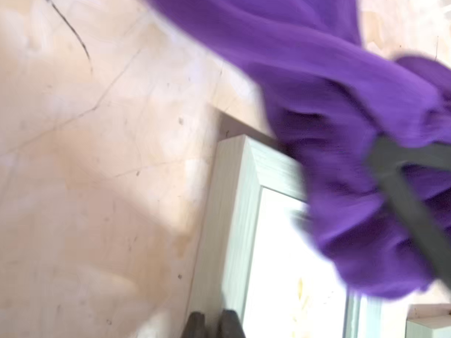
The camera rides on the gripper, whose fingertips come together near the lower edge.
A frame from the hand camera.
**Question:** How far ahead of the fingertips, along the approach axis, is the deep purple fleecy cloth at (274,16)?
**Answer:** 5.3 centimeters.

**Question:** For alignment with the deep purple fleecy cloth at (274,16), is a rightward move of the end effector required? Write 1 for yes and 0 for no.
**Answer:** 1

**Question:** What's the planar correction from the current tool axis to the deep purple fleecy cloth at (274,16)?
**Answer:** Right by 2.6 centimeters and up by 9.9 centimeters.

